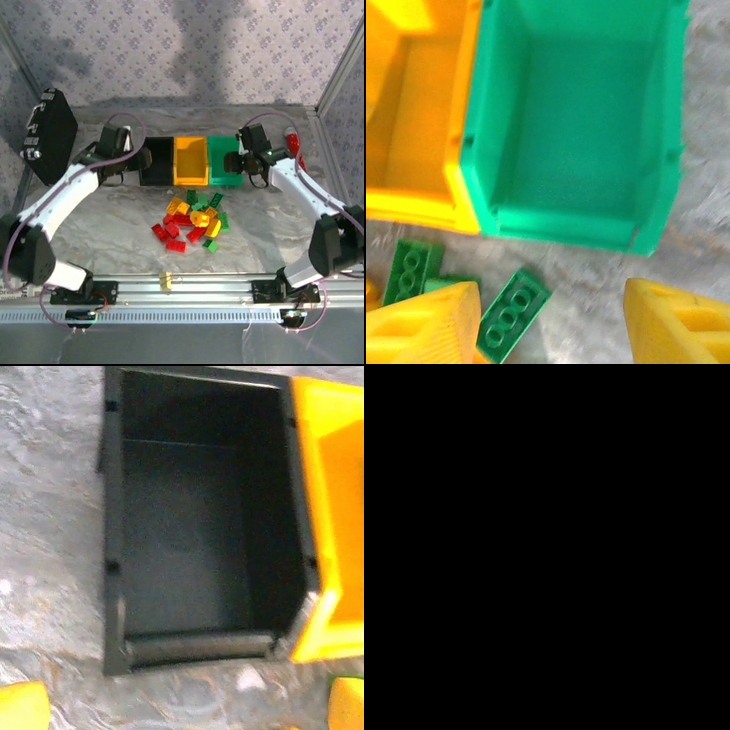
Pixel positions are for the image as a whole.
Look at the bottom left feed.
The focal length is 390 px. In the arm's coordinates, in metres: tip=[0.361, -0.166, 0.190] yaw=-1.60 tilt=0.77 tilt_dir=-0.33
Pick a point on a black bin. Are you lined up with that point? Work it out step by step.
Black bin: at (197, 545)
Where the gripper would land if lowered straight down: (113, 679)
Offset right in the picture ~ 0.056 m
Offset up in the picture ~ 0.094 m
Picture right, in the arm's axes = (cos(yaw), sin(yaw)) = (cos(-1.60), sin(-1.60)) = (-0.029, -1.000)
Picture up, in the arm's axes = (-sin(yaw), cos(yaw)) = (1.000, -0.029)
Move = offset right * picture right + offset up * picture up = 0.056 * (-0.029, -1.000) + 0.094 * (1.000, -0.029) = (0.092, -0.059) m
Target = tip + move = (0.361, -0.166) + (0.092, -0.059) = (0.453, -0.225) m
Length of the move = sqrt(0.092**2 + (-0.059)**2) = 0.109 m
Lined up (within 0.02 m)? 0.109 >= 0.02, so no
